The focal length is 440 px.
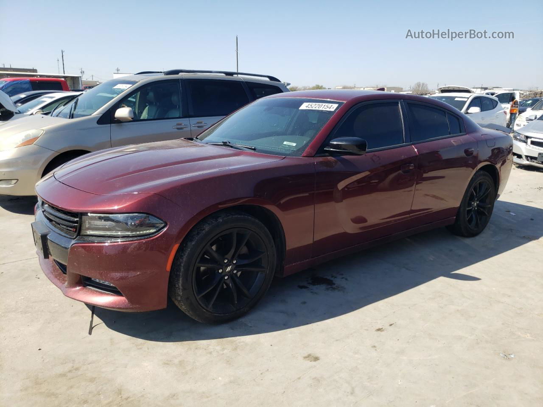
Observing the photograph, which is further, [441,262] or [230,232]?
[441,262]

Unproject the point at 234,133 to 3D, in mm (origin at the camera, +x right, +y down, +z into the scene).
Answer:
(-326, -620, 3936)

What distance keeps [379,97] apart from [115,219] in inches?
104

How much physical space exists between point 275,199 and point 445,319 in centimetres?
152

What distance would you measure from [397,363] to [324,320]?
621mm

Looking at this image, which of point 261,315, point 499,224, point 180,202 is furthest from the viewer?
point 499,224

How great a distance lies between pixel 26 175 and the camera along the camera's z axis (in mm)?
5281

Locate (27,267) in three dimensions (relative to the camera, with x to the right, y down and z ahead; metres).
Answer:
(-2.15, 0.57, 3.90)

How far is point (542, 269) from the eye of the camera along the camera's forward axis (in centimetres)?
427

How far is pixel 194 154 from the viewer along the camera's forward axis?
3.39 metres

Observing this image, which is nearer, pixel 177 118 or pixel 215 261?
pixel 215 261

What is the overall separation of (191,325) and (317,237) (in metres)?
1.14

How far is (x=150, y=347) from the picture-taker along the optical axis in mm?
2777

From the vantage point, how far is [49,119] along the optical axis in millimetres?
5898

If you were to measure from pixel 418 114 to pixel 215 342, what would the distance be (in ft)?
9.61

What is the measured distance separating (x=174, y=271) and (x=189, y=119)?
3.84 metres

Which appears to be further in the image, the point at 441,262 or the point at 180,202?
the point at 441,262

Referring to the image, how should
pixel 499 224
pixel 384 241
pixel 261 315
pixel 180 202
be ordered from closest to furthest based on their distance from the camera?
pixel 180 202 → pixel 261 315 → pixel 384 241 → pixel 499 224

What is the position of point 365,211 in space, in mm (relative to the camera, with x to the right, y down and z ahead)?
(788, 66, 3697)

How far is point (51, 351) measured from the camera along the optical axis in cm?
271

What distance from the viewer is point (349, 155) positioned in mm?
3633

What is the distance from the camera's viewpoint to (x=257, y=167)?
3107mm

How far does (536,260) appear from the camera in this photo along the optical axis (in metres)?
4.48
